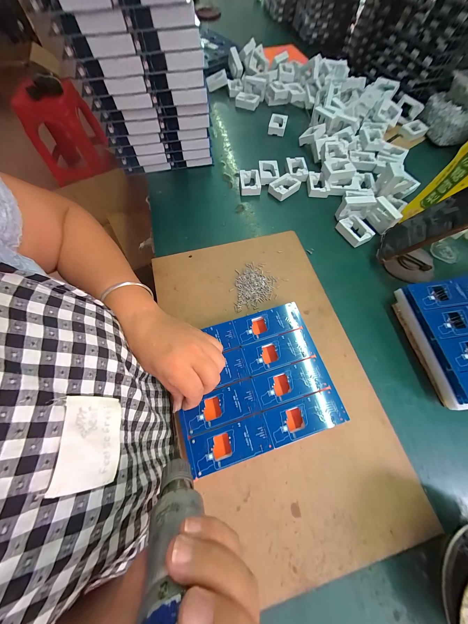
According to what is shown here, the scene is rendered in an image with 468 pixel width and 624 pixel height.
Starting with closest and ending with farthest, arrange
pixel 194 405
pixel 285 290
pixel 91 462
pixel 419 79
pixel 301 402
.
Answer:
pixel 91 462, pixel 194 405, pixel 301 402, pixel 285 290, pixel 419 79

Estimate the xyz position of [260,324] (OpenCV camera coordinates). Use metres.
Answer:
(0.040, 0.018, 0.304)

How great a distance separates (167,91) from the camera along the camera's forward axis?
0.317 m

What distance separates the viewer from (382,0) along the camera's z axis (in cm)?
48.8

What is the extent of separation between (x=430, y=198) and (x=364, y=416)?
35.8 cm

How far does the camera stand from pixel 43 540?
0.376 ft

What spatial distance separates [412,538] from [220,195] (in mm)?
560

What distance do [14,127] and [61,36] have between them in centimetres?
157.3

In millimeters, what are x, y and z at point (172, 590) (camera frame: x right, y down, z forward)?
(-30, 133, 96)

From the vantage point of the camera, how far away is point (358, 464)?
23.9 cm

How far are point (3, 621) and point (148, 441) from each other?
11.9 cm

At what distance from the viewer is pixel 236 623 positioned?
8.4 cm

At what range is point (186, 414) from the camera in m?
0.240

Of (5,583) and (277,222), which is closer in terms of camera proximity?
(5,583)

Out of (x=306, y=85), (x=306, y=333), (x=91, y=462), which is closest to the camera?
(x=91, y=462)

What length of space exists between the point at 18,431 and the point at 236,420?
18.5 cm

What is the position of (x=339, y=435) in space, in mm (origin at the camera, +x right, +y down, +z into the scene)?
(132, 154, 251)

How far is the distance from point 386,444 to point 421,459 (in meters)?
0.043

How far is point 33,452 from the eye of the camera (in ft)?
0.399

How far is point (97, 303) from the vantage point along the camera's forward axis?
0.194 m

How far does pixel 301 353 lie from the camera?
266 millimetres

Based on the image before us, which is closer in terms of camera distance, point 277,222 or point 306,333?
point 306,333

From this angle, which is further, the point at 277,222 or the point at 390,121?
the point at 390,121
